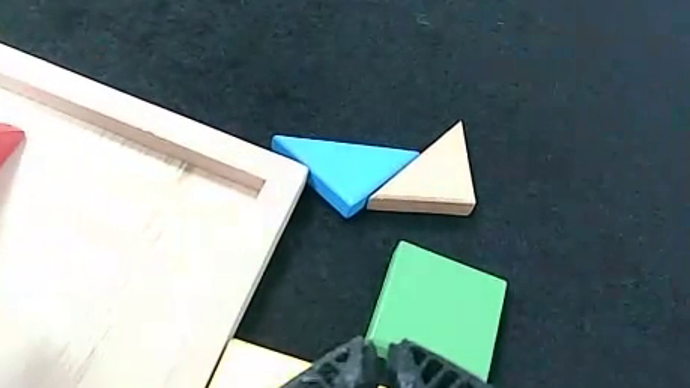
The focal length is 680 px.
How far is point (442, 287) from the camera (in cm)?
19.2
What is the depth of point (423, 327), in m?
0.184
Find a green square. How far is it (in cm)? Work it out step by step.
Position in the image: (439, 310)
Opposite edges: (381, 290), (498, 329)
Size in pixels = √((498 - 381)² + (329 - 290)²) = 123 px
Real size ≈ 3.5 cm
Distance = focal length · real size / size in pixels = 680 · 3.5 / 123 = 19.3 cm
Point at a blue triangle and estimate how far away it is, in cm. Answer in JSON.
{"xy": [345, 166], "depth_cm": 20.4}
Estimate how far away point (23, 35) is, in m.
0.204
